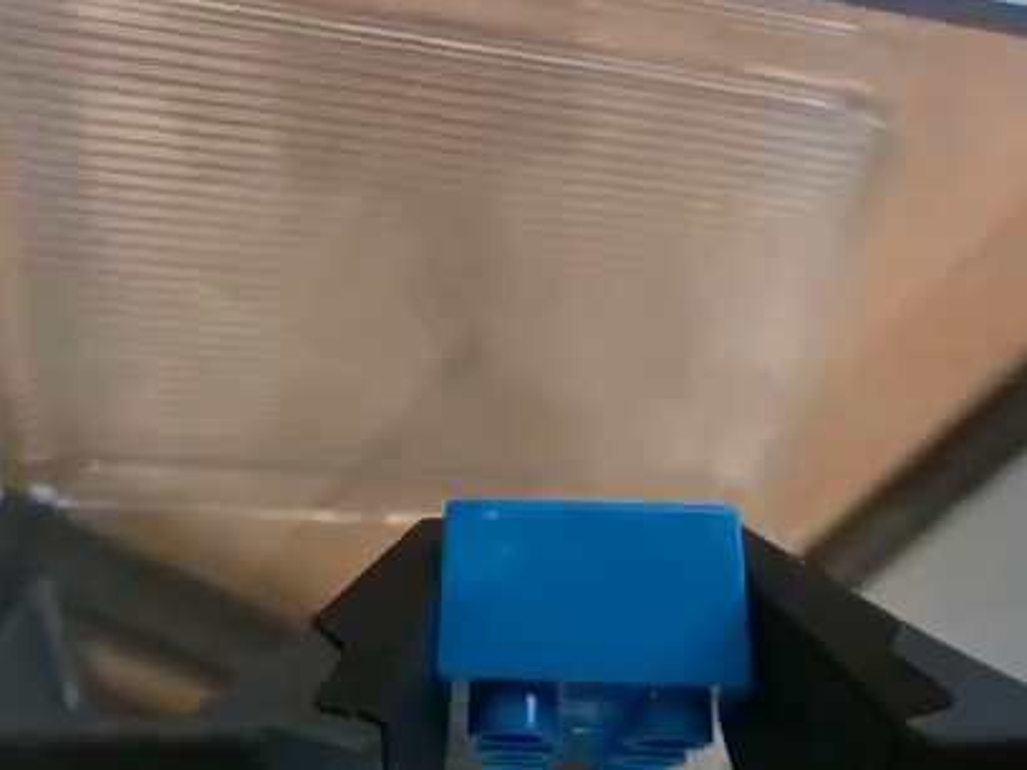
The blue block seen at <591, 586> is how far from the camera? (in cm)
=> About 8.0 centimetres.
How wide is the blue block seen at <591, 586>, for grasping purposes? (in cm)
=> About 1.8 centimetres.
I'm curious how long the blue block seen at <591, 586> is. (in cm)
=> About 3.0 centimetres.
